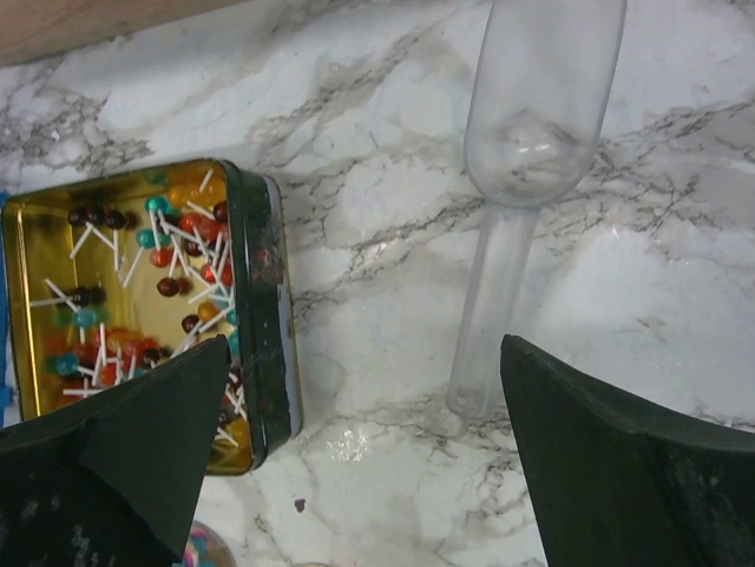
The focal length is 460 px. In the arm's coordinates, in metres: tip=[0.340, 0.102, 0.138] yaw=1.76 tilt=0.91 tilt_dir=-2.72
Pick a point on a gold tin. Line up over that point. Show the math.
Gold tin: pixel (45, 223)
Going straight down, the gripper lands at: (434, 320)
Error right in the image ≈ -0.257 m
Error up in the image ≈ 0.067 m
Image right, in the arm's axes = (cos(yaw), sin(yaw)) = (cos(1.76), sin(1.76)) = (-0.188, 0.982)
Image up, in the arm's axes = (-sin(yaw), cos(yaw)) = (-0.982, -0.188)
Move = error right × image right + error up × image up = -0.257 × (-0.188, 0.982) + 0.067 × (-0.982, -0.188) = (-0.017, -0.265) m
Goal = tip + move = (0.340, 0.102) + (-0.017, -0.265) = (0.323, -0.163) m
Distance to move = √((-0.017)² + (-0.265)²) = 0.266 m
Lined up to begin with (within 0.02 m)? 0.266 ≥ 0.02, so no
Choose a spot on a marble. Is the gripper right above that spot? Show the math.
Marble: pixel (336, 97)
Going straight down, the gripper lands at: (434, 320)
Error right in the image ≈ -0.056 m
Error up in the image ≈ 0.135 m
Image right, in the arm's axes = (cos(yaw), sin(yaw)) = (cos(1.76), sin(1.76)) = (-0.188, 0.982)
Image up, in the arm's axes = (-sin(yaw), cos(yaw)) = (-0.982, -0.188)
Move = error right × image right + error up × image up = -0.056 × (-0.188, 0.982) + 0.135 × (-0.982, -0.188) = (-0.122, -0.080) m
Goal = tip + move = (0.340, 0.102) + (-0.122, -0.080) = (0.218, 0.022) m
Distance to move = √((-0.122)² + (-0.080)²) = 0.146 m
Lined up (within 0.02 m)? 0.146 ≥ 0.02, so no
